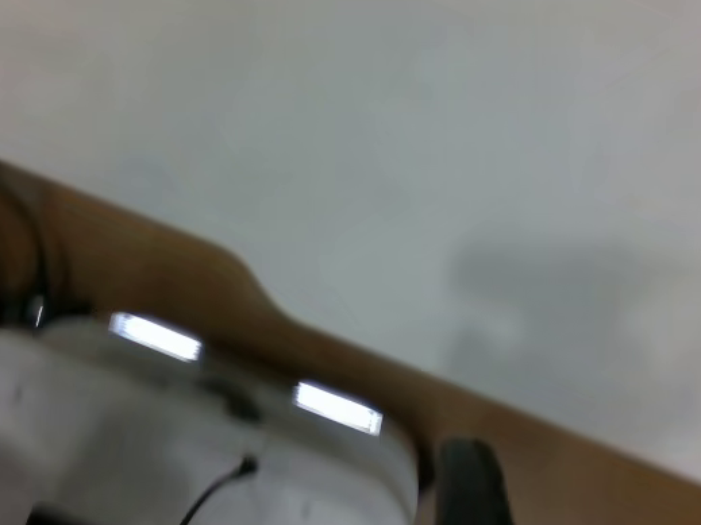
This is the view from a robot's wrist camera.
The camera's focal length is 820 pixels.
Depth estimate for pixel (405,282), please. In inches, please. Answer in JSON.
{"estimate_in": 19.2}
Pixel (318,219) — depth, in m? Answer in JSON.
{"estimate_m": 0.494}
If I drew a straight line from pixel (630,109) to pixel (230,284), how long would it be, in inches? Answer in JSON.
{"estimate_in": 10.3}
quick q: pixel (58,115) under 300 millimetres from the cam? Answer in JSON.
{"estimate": false}
